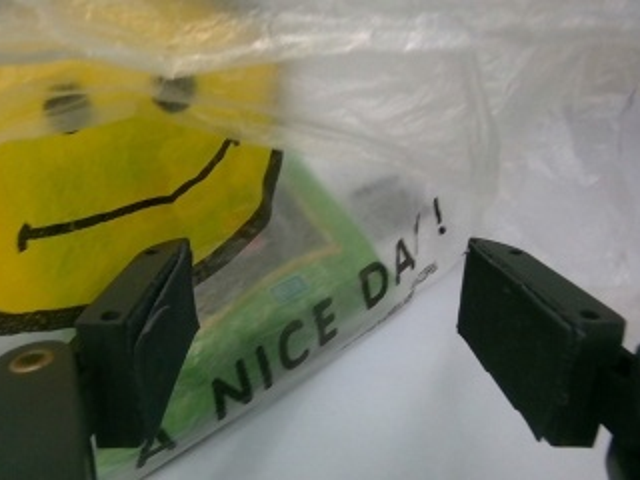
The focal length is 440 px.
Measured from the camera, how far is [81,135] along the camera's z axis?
3.53 inches

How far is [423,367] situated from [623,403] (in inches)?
3.78

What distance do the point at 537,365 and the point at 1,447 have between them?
0.266 feet

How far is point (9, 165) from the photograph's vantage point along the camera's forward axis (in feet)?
0.265

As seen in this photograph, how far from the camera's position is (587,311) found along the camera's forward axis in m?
0.074

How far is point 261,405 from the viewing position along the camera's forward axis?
0.468ft

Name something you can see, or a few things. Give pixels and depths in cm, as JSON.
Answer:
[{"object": "bag", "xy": [303, 271], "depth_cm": 15.4}]

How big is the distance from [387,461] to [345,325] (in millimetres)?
46

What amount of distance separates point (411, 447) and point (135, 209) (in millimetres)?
117

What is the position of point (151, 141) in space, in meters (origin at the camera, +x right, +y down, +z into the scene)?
(-0.042, -0.025, 0.106)

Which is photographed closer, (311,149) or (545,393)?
(545,393)

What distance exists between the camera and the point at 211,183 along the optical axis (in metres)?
0.127

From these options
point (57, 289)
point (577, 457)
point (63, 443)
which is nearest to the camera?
point (63, 443)

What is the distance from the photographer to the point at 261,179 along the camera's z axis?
14.8cm

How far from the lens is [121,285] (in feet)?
0.253

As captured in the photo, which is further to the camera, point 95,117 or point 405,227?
point 405,227

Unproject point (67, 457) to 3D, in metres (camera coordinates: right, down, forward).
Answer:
(-0.029, 0.025, 0.047)

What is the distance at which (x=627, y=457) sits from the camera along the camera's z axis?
0.067 metres
